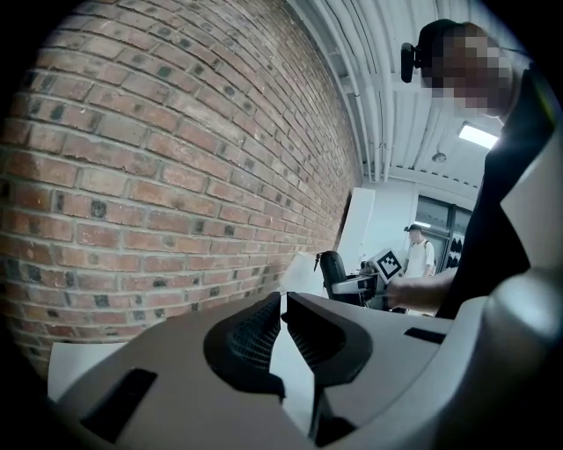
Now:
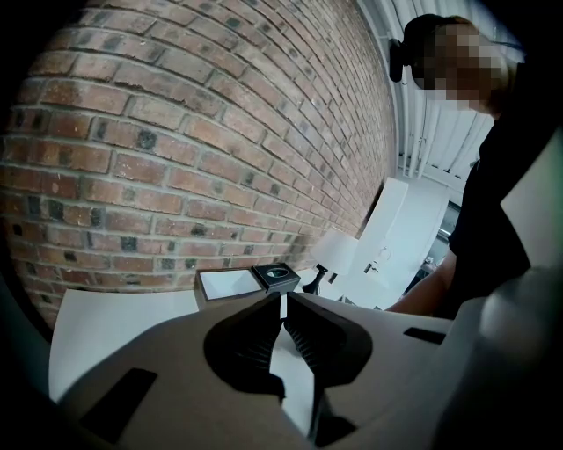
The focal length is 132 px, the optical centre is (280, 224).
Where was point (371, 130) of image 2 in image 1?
[328, 148]
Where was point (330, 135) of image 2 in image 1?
[281, 165]
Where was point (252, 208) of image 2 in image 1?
[209, 253]
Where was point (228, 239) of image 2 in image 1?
[190, 286]
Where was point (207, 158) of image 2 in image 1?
[153, 217]
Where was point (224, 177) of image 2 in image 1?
[174, 230]
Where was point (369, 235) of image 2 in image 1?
[345, 246]
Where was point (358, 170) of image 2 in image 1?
[319, 189]
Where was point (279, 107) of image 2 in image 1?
[218, 152]
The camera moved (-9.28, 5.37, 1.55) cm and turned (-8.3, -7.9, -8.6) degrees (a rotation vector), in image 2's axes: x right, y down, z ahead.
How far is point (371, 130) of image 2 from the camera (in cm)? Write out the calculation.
Match in image 1: (328, 148)
Lens distortion: too large to triangulate
Depth by eye ≈ 71.4 cm
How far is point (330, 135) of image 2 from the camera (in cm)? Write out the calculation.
Match in image 1: (281, 165)
Lens distortion: too large to triangulate
Depth by eye ≈ 48.7 cm
